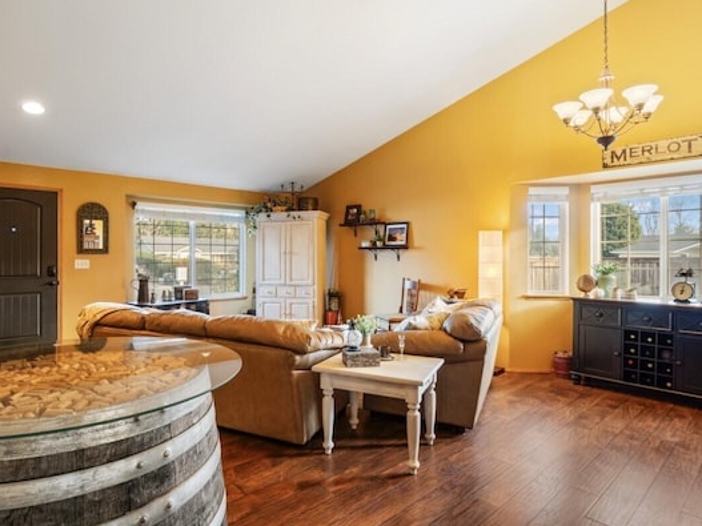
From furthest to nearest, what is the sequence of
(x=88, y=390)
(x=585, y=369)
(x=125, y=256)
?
(x=125, y=256), (x=585, y=369), (x=88, y=390)

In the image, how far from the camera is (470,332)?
2.96 metres

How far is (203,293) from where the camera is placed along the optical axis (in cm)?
620

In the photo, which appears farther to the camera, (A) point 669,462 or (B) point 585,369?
(B) point 585,369

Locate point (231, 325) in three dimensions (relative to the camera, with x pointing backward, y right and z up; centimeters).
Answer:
(-284, -78, -41)

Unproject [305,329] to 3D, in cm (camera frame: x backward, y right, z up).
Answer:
(-277, -29, -42)

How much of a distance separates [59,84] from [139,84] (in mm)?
613

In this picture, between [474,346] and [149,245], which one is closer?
[474,346]

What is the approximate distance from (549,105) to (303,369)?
3871 mm

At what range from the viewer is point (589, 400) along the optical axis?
398cm

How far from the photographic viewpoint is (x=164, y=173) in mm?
5378

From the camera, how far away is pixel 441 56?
4.37 meters

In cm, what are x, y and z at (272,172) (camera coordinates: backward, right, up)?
(-606, -111, 127)

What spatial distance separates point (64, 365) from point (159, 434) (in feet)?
2.21

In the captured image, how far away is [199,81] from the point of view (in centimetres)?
389

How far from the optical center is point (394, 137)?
594 cm

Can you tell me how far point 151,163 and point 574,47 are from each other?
4792mm

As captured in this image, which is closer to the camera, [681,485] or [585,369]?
[681,485]

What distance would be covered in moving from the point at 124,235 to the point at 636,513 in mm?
5342

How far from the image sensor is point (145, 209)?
5.53 meters

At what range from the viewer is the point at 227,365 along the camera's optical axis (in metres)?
1.57

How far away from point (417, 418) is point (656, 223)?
3.63 metres

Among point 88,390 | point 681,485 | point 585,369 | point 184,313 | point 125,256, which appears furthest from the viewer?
point 125,256
